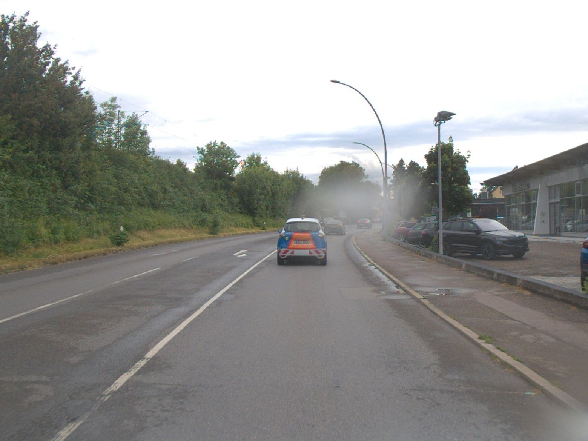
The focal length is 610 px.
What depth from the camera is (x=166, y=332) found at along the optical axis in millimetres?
8081

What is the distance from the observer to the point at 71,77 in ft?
97.5

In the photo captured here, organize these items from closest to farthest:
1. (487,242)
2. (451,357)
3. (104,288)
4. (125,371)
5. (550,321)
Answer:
(125,371)
(451,357)
(550,321)
(104,288)
(487,242)

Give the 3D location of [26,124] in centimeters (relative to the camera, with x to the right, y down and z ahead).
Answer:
(-1190, -407, 2748)

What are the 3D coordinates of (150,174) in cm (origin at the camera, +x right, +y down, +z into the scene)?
(-1033, -314, 4404)

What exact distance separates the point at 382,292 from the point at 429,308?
229 cm

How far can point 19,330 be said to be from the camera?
27.3 feet

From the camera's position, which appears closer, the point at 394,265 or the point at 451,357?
the point at 451,357

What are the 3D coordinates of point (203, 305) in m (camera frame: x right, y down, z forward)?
(-1.58, 1.41, 10.69)

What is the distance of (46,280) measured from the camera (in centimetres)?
1531

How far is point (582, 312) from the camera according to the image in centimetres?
872

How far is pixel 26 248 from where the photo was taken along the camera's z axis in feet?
73.4

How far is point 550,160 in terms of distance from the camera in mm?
38879

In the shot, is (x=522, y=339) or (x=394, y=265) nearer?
(x=522, y=339)

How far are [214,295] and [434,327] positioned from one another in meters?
4.82

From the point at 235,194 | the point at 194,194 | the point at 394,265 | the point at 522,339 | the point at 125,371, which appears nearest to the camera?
the point at 125,371

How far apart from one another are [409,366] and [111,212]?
29.7 m

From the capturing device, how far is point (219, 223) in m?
49.3

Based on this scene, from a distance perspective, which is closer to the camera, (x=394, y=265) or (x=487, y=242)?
(x=394, y=265)

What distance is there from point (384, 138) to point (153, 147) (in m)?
18.0

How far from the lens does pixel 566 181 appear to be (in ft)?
136

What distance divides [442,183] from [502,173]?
2875 cm

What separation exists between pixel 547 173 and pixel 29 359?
44.6m
